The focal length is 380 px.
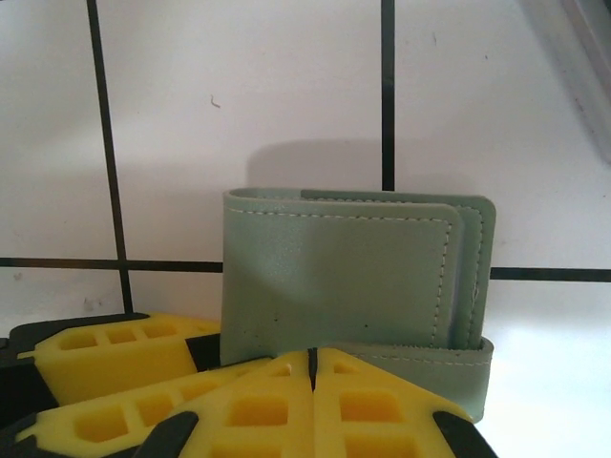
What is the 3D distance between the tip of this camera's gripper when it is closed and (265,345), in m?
0.025

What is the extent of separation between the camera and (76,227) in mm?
146

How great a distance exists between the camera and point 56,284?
0.153 meters

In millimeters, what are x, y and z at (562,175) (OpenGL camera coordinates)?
(74, 17, -108)

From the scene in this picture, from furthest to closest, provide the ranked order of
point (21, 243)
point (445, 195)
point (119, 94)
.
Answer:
point (21, 243) > point (119, 94) > point (445, 195)

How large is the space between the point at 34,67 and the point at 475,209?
6.26 inches

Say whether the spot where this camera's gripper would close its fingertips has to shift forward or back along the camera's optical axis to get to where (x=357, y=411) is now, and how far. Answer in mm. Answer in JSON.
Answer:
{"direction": "back", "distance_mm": 22}

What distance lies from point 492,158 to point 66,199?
152mm

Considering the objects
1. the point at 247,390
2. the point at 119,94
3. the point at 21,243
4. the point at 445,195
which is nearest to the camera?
the point at 247,390

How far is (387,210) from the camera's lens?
0.098 m

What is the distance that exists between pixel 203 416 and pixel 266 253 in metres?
0.052

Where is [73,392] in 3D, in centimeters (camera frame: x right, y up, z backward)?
(-6.5, -4.5, -10.4)

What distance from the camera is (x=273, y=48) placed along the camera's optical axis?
4.66 inches

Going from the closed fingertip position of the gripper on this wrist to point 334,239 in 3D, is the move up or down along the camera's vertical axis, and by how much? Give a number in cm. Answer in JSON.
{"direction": "up", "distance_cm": 3.3}

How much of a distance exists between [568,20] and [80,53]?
0.154m

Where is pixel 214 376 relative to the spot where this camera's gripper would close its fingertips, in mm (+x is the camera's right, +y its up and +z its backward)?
(-27, -5, -9)

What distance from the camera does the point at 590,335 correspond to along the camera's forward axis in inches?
4.49

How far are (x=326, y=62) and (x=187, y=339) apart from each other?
97 millimetres

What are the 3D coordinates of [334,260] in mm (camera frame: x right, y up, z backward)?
(8, -7, -103)

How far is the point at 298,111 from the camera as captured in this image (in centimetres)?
12.0

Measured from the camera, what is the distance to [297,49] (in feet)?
0.384

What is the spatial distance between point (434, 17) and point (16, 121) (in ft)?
0.503

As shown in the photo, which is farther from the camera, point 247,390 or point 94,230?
point 94,230

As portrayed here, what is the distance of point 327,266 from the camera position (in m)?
0.104

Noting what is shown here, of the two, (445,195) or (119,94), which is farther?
(119,94)

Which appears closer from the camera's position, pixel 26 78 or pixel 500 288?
pixel 500 288

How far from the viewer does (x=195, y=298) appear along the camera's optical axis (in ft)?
0.461
